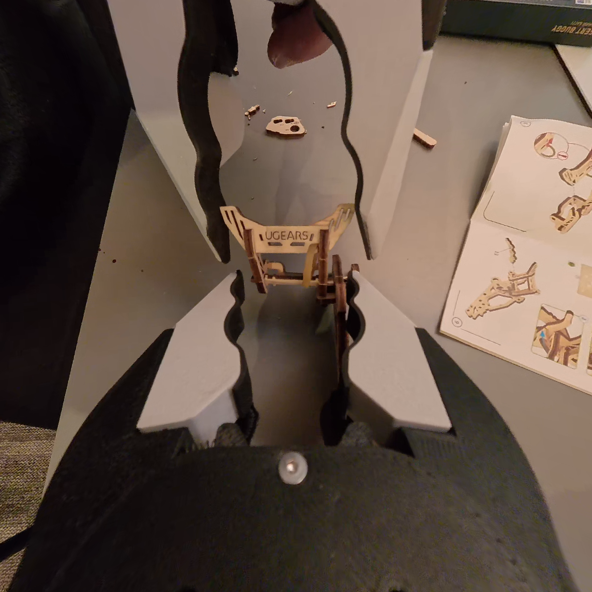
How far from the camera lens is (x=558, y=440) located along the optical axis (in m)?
0.134

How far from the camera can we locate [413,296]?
163mm

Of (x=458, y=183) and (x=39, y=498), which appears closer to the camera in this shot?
(x=458, y=183)

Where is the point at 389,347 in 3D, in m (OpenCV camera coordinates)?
(0.031, 0.017, 0.083)

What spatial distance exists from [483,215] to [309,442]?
0.623 ft

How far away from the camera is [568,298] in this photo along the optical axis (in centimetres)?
15.6

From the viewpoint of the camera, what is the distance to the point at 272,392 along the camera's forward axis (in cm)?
14.8

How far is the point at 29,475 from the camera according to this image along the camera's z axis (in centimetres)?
74.6

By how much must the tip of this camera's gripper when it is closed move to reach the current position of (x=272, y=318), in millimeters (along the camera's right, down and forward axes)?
(-16, 29, 10)

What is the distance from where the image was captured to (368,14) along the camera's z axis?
0.203 feet

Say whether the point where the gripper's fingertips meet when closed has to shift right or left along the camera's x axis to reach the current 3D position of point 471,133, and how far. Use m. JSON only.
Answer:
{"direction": "right", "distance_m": 0.143}

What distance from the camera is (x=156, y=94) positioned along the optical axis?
0.271 feet

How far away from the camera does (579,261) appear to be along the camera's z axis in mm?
161

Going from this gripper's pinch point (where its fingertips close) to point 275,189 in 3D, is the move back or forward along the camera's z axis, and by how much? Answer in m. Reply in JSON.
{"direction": "forward", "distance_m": 0.042}

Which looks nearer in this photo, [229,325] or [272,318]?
[229,325]

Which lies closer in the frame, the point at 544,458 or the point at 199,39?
the point at 199,39

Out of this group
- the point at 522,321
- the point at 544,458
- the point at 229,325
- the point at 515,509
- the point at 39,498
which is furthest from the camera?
the point at 39,498

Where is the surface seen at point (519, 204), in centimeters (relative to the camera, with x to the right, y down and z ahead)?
(15.3, -6.3, 17.0)

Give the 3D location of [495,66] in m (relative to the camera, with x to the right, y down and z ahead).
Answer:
(0.181, -0.207, 0.225)

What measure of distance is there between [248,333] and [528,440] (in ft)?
0.552

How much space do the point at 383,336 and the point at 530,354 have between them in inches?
4.96

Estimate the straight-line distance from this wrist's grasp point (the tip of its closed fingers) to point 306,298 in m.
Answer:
0.022

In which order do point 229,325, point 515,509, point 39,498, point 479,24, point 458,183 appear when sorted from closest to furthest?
point 515,509, point 229,325, point 458,183, point 479,24, point 39,498

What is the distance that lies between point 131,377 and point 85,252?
0.558ft

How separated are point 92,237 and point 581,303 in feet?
1.110

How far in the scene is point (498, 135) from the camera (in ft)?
0.659
